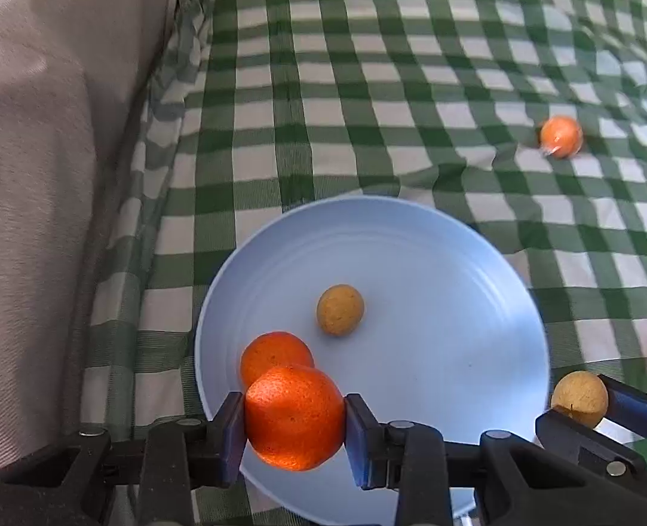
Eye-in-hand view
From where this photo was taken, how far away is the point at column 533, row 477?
It's 3.2 inches away.
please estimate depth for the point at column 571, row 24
Close to 16.1 inches.
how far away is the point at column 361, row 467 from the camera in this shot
4.0 inches, roughly.
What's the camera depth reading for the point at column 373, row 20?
Roughly 17.1 inches from the viewpoint.
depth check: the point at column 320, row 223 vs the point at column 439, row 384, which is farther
Probably the point at column 320, row 223.
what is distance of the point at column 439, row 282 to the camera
Estimated at 10.6 inches.
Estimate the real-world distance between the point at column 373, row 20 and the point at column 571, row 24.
About 9.4 inches apart.
